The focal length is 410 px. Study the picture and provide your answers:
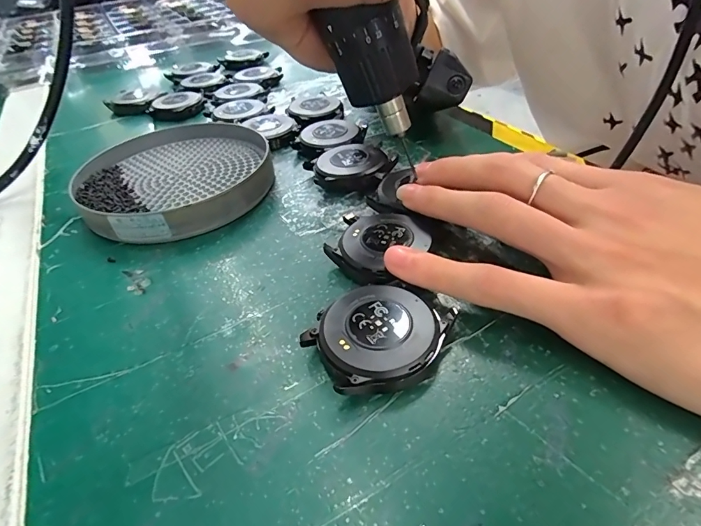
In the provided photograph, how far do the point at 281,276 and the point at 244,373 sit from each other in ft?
0.174

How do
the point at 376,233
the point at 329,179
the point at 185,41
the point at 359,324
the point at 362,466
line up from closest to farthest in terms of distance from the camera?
1. the point at 362,466
2. the point at 359,324
3. the point at 376,233
4. the point at 329,179
5. the point at 185,41

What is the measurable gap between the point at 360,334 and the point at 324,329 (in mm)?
14

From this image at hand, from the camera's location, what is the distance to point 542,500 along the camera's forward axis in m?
0.112

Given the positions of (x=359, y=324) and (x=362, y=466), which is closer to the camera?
(x=362, y=466)

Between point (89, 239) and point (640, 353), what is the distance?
0.257 meters

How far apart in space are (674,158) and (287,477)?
29.7 cm

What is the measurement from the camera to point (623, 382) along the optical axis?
0.135 metres

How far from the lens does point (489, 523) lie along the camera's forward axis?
0.108 metres

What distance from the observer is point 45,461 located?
130 mm

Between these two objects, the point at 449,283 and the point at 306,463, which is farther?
the point at 449,283

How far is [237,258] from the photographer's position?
0.202m

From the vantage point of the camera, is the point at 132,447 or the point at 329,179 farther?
the point at 329,179

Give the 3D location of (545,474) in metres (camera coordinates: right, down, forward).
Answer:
(0.056, 0.061, 0.117)

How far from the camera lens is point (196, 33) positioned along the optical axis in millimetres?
528

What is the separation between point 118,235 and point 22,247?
5.6 cm

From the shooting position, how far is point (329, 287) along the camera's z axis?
18.3 centimetres

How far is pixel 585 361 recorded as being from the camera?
142mm

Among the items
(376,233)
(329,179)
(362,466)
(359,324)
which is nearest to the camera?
(362,466)

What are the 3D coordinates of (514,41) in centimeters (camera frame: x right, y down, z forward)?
(14.2, -19.1, 35.0)

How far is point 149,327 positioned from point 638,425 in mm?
180

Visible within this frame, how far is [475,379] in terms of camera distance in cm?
14.1

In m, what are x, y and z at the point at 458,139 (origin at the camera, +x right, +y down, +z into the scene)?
(0.079, -0.090, 0.295)
